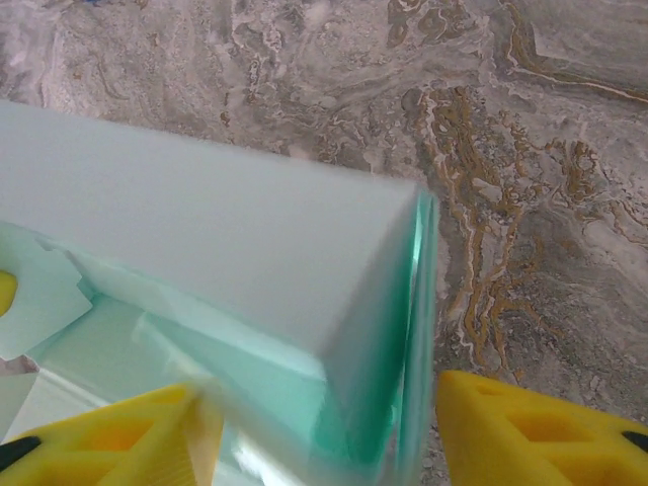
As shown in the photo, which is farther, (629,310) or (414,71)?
(414,71)

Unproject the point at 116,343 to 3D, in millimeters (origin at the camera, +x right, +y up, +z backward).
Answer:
(-92, -44, -173)

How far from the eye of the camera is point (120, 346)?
0.17 m

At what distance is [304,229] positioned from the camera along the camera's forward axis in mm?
102

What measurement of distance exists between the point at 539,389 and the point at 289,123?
0.18 metres

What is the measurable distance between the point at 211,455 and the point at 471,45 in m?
0.23

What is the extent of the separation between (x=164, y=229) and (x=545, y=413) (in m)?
0.10

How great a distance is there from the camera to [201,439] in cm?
8.0

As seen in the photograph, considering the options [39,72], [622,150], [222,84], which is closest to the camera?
[622,150]

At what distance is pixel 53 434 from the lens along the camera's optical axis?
0.07 meters

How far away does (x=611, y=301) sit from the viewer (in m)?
0.17

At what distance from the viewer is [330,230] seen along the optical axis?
101mm

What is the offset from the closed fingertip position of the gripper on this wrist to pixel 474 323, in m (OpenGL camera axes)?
(0.066, 0.000, -0.083)

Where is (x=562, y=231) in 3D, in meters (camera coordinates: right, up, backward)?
(0.109, 0.006, -0.180)

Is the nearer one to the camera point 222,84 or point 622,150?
point 622,150

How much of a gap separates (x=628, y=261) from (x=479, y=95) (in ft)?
0.35

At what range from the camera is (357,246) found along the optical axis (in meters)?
0.10

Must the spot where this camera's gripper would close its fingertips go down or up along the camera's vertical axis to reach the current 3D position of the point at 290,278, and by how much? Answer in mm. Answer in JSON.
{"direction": "up", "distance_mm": 27}

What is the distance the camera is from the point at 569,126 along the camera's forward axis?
19.4 cm

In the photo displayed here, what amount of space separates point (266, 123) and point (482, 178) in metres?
0.12

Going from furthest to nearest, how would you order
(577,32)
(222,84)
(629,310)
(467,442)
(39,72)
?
(39,72) → (222,84) → (577,32) → (629,310) → (467,442)

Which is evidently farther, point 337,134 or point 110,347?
point 337,134

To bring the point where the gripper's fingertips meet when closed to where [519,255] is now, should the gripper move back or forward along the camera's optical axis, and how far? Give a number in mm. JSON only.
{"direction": "forward", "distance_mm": 88}

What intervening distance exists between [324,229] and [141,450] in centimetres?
6.1

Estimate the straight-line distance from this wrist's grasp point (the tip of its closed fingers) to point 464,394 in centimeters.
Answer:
3.1

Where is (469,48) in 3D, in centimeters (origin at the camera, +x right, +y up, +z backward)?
(8.1, 10.9, -22.0)

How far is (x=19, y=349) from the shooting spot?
16.1 cm
